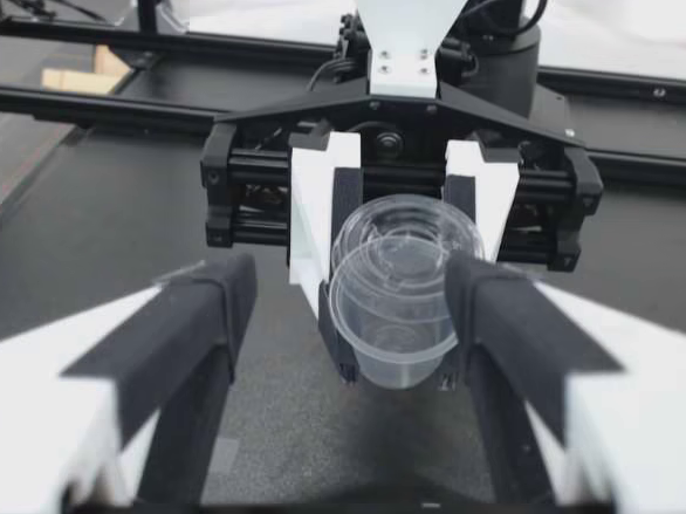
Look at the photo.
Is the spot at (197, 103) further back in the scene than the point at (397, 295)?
yes
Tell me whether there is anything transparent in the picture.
Yes, there is clear plastic cup-like material in the middle of the picture.
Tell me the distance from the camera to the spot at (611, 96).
About 75.3 centimetres from the camera.
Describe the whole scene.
Two blurry black and white gripper fingers reach in from the lower corners over a dark grey surface. Beyond them, another black and white robot gripper holds something clear, round and cup-like between its fingers. Black rails and cables run across the background.
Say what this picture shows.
A black and white robot gripper holds clear plastic cup-like material above a dark surface, with another gripper's blurry fingers in the foreground.
